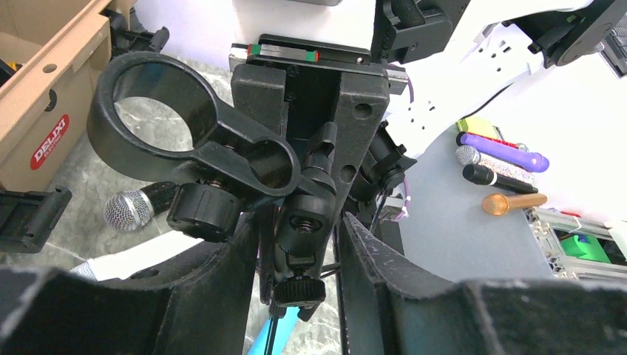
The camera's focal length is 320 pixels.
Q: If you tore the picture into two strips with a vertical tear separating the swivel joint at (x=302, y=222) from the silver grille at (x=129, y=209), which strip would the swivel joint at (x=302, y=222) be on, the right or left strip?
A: right
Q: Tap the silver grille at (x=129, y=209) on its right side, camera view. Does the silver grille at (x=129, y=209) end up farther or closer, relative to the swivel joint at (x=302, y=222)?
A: farther
